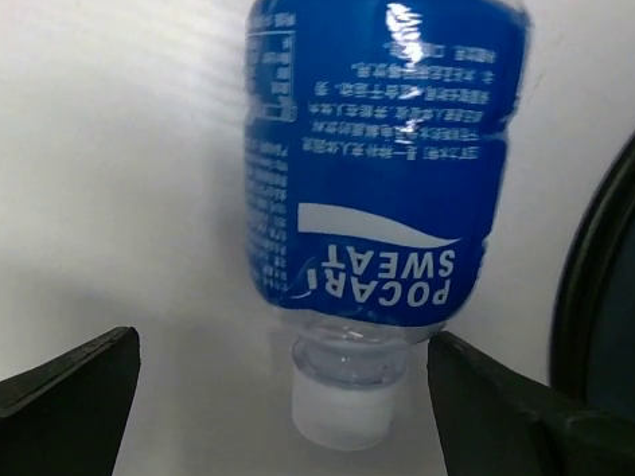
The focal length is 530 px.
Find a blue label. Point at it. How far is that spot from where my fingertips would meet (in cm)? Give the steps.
Where the fingertips would meet: at (280, 343), depth ≈ 14.9 cm
Blue label: at (382, 82), depth ≈ 10.1 cm
Ahead = object depth - fingertip depth = 10.1 - 14.9 = -4.8 cm
Right of the fingertips ≈ 2.1 cm
Down from the fingertips ≈ -5.5 cm
Distance = sqrt(ahead^2 + right^2 + down^2) = sqrt((-4.8)^2 + 2.1^2 + (-5.5)^2) = 7.6 cm
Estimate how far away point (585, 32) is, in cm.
15.4
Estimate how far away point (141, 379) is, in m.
0.177
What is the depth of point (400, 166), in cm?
10.5
